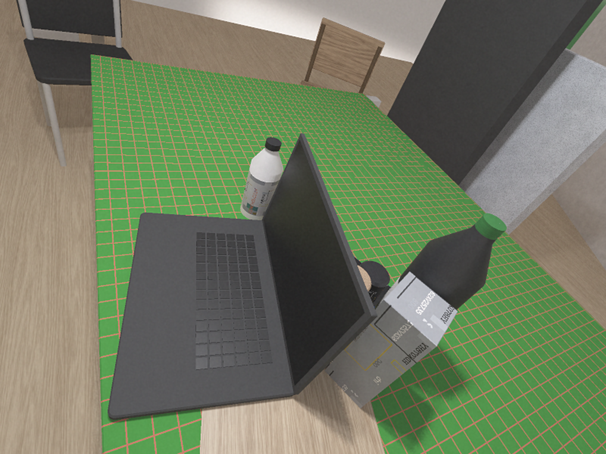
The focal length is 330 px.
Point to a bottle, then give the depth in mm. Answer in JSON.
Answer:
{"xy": [262, 180], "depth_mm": 653}

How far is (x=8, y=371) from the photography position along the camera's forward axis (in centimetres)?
102.8

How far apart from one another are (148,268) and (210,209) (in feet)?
0.660

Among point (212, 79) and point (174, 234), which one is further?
point (212, 79)

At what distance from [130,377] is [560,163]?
160.2 centimetres

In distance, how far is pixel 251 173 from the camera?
658 millimetres

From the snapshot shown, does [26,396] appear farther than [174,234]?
Yes

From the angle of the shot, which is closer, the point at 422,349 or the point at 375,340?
the point at 422,349

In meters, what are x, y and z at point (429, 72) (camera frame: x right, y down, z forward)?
(0.585, -0.719, 1.538)

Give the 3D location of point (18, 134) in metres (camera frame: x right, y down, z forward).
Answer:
(-1.505, -0.491, 1.754)

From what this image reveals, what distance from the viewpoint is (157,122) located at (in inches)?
34.56

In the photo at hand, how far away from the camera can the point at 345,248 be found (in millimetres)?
406

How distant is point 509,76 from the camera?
1.232 m

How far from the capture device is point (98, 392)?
3.478 ft

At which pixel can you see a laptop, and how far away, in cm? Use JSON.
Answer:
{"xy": [238, 302], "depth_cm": 55.7}

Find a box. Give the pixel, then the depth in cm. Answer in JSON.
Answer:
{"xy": [392, 340], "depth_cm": 40.9}

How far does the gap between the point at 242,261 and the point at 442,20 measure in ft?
4.837

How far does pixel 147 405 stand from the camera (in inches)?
16.36

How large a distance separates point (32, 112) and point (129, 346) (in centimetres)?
212.9

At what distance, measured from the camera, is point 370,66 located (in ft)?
7.084
